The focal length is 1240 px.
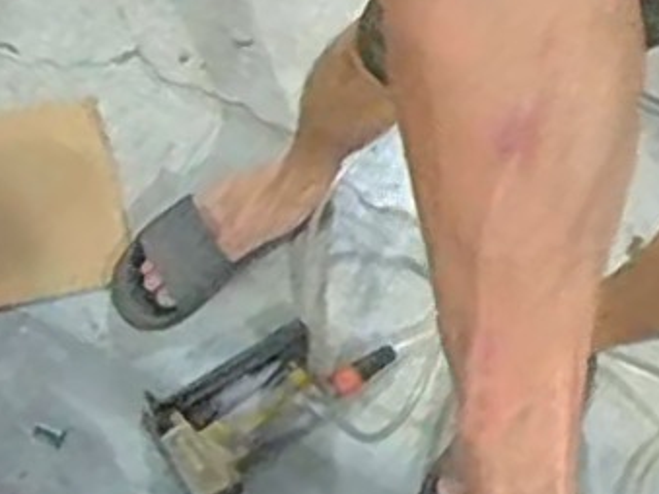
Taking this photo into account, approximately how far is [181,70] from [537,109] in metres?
1.094

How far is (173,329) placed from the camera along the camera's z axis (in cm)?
133.1

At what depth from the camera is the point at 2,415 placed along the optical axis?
127.9cm

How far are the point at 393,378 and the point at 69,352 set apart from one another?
34.7 centimetres

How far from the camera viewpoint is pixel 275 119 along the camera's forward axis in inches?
58.53

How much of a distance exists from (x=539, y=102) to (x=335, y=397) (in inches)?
36.36

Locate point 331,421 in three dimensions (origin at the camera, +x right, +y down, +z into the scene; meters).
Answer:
(0.001, 0.181, 1.294)

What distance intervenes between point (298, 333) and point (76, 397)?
24.4 centimetres

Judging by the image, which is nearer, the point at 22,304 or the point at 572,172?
the point at 572,172

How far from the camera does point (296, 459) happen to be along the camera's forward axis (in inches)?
50.22

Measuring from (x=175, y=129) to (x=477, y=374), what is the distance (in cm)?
102.2

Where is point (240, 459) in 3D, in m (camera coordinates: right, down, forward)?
(-0.091, 0.215, 1.256)

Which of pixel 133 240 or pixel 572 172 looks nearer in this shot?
pixel 572 172

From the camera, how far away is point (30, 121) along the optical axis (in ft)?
4.691

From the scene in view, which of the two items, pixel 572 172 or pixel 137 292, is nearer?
pixel 572 172

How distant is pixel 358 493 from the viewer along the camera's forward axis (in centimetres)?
126.7

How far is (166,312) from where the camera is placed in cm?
133.7

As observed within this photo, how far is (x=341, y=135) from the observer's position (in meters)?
1.161

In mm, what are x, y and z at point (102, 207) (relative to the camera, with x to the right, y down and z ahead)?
(-263, -46, 1417)

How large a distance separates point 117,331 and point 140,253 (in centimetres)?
8.8

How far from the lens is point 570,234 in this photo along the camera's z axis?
43.1cm
